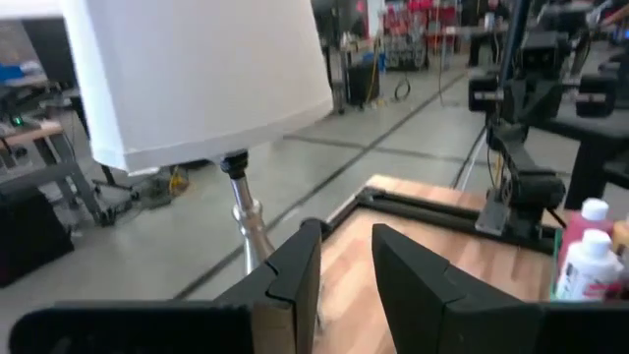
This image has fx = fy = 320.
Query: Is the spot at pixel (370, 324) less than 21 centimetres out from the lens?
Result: No.
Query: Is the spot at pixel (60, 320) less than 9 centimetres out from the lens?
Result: Yes.
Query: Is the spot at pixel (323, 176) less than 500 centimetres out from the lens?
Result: Yes.
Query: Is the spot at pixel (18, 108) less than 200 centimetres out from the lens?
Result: No.
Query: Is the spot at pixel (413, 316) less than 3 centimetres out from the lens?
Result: No.
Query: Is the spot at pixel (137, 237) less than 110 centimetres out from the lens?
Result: No.
